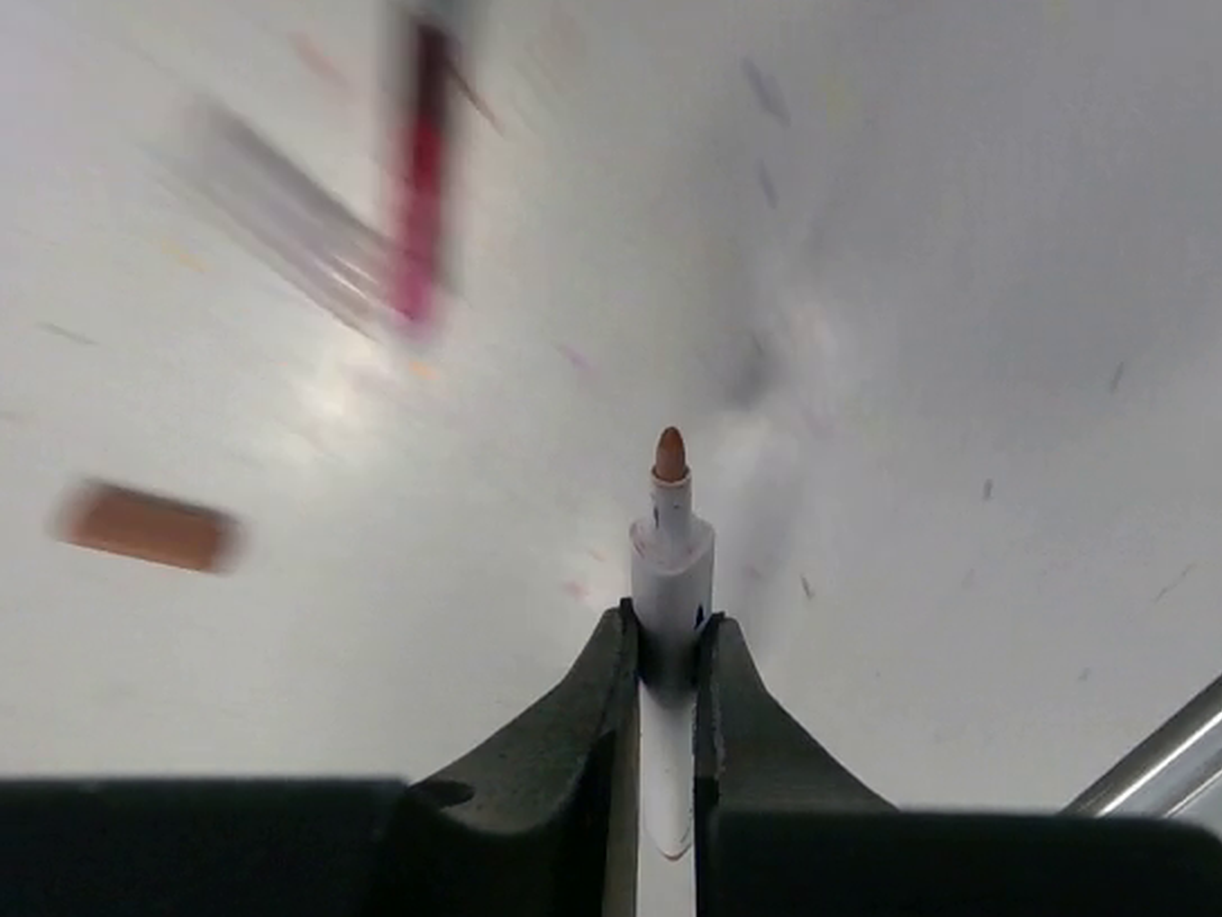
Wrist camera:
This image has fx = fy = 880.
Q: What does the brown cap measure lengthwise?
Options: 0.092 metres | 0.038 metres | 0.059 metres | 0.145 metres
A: 0.038 metres
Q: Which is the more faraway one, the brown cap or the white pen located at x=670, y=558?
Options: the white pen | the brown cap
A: the brown cap
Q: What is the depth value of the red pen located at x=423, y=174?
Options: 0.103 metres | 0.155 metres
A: 0.155 metres
